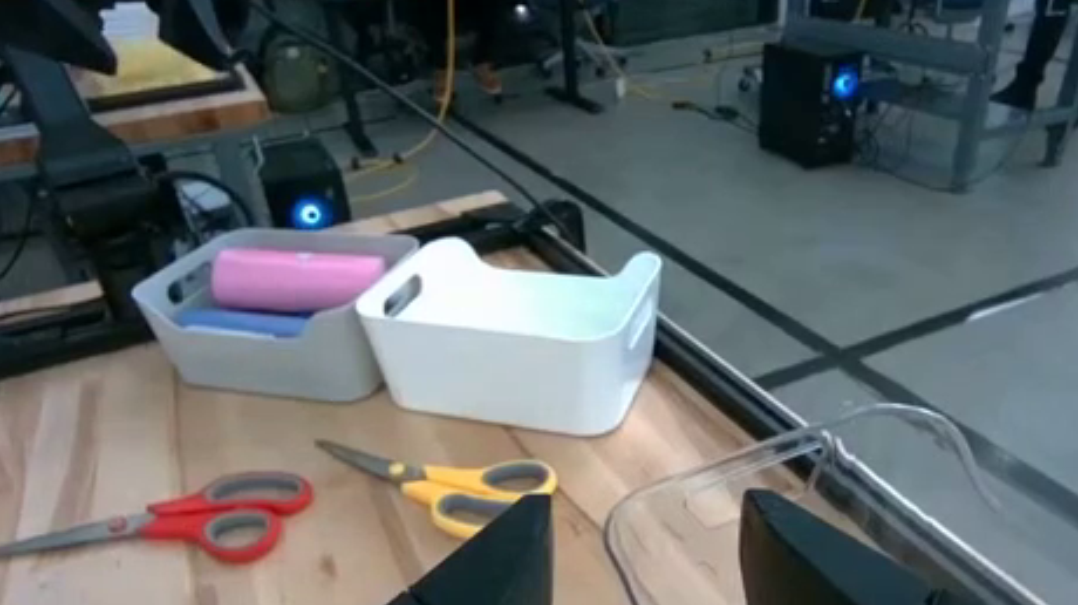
> Seen from the wrist camera, is moving the pink bottle @ (x=263, y=280) toward the yellow-handled scissors @ (x=467, y=495) a move to the right or to the left?
right
> Would the white bin @ (x=514, y=348) be narrow enough for fingers opened to 40 cm? Reply YES or NO.
YES
> To get to the pink bottle @ (x=263, y=280), must the white bin @ (x=514, y=348) move right or left in the picture?
left
> Using the yellow-handled scissors @ (x=467, y=495) as the anchor, which vertical direction in the image is the pink bottle @ (x=263, y=280)? Answer up or down.
up
> If someone slid the white bin @ (x=514, y=348) over to the yellow-handled scissors @ (x=467, y=495), would it travel up or down in the frame?
down
